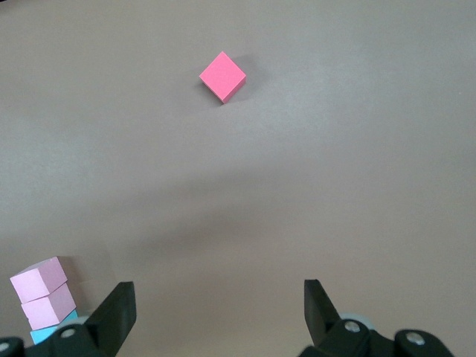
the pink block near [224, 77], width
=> Around 6.3 centimeters
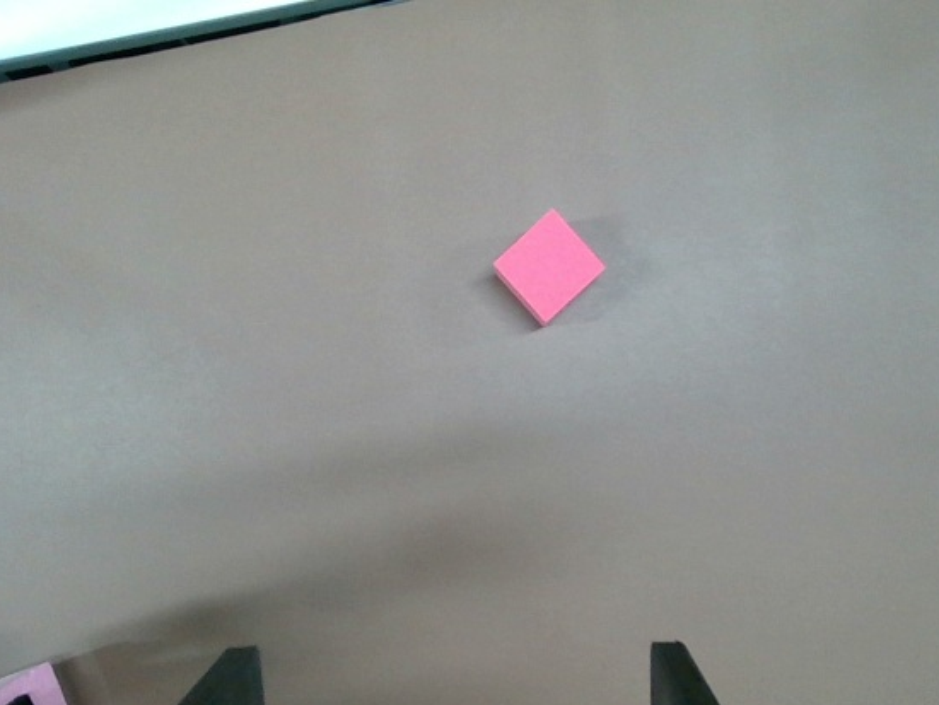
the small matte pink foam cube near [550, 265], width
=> Around 6.3 centimeters
